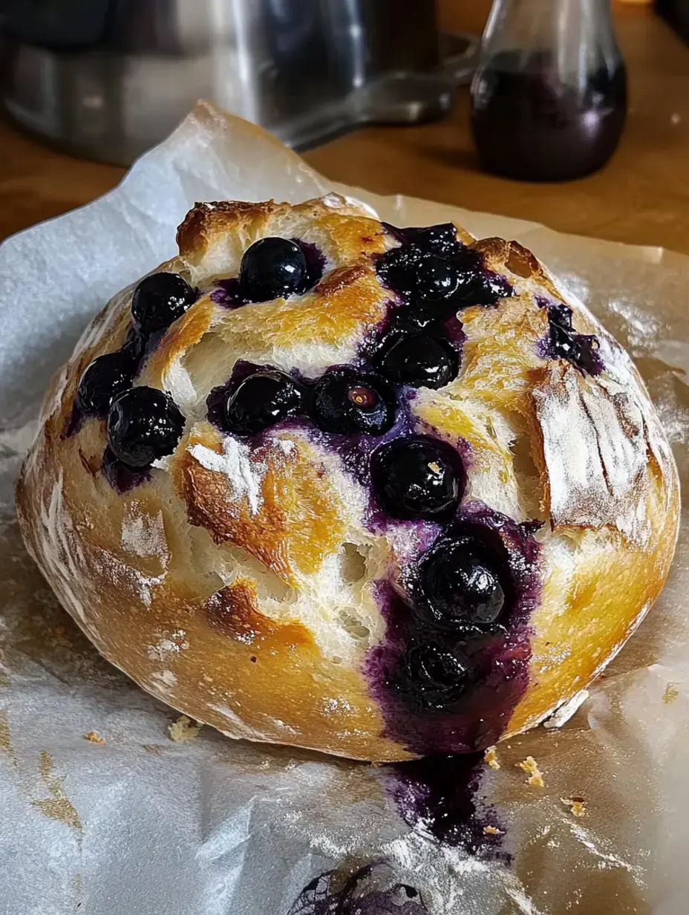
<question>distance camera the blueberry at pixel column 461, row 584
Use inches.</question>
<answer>About 12.0 in.</answer>
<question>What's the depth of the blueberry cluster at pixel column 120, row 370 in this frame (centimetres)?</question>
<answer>About 33.9 cm.</answer>
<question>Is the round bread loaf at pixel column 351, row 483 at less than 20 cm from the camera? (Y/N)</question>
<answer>N.</answer>
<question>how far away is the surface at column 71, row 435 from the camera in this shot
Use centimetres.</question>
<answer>About 34.7 cm.</answer>
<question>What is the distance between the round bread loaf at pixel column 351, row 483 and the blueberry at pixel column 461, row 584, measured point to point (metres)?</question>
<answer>About 0.032 m.</answer>
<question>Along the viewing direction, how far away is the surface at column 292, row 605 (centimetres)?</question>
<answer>About 31.7 cm.</answer>
